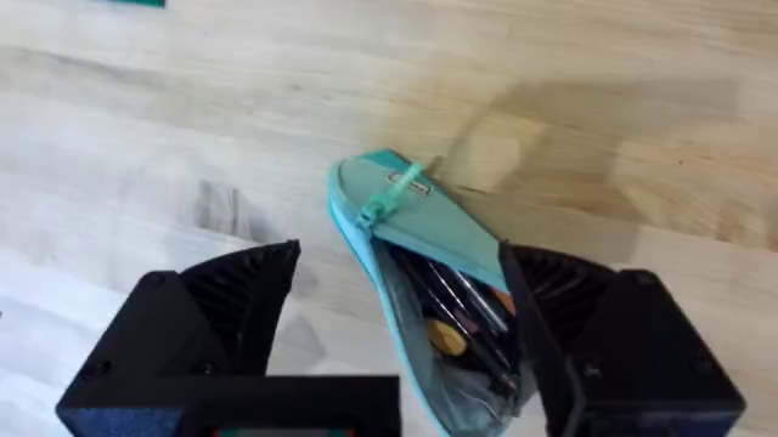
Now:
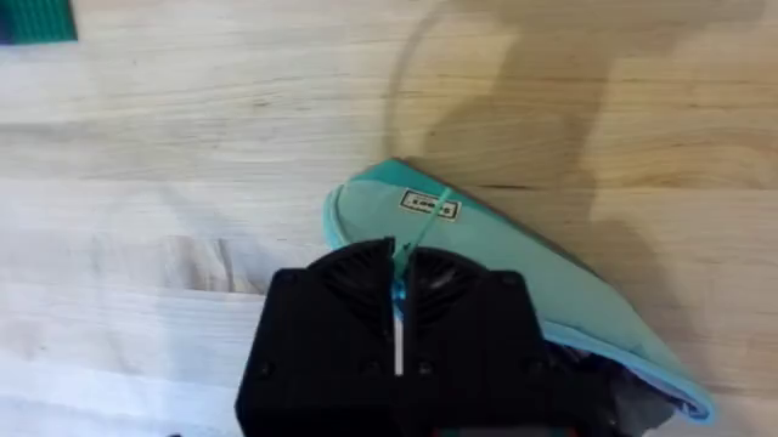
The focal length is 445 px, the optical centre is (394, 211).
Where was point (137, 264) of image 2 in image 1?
[159, 196]
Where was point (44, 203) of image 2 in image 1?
[95, 131]
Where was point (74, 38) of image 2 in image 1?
[162, 6]
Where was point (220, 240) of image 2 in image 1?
[234, 190]
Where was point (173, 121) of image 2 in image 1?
[222, 87]
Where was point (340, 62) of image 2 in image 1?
[364, 69]
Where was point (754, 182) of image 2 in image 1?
[648, 219]
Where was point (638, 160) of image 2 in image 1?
[568, 187]
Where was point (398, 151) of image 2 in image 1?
[391, 144]
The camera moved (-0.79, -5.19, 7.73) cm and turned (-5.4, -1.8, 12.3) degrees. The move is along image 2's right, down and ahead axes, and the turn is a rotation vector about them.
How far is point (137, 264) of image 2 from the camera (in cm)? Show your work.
Match in image 1: (159, 196)
Lens distortion: small
With the camera's turn undone = (159, 196) rotated by (5.4, 1.8, -12.3) degrees = (174, 203)
Shift in y = 203 - 264 = -61 px
Pixels from centre = 203 - 211 = -8 px
Depth = (focal length * move down - pixels from centre * move ahead) / shift = (445 * (-5.19) - (-8) * 7.73) / (-61) = (-2309.55 - (-61.84)) / (-61) = -2247.71 / (-61) = 36.8 cm
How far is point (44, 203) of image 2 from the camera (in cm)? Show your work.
Match in image 1: (95, 131)
Lens distortion: small
With the camera's turn undone = (95, 131) rotated by (5.4, 1.8, -12.3) degrees = (96, 154)
Shift in x = 96 - 44 = 52 px
Pixels from centre = 96 - 394 = -298 px
Depth = (focal length * move right - pixels from centre * move ahead) / shift = (445 * (-0.79) - (-298) * 7.73) / 52 = (-351.55 - (-2303.54)) / 52 = 1951.99 / 52 = 37.5 cm
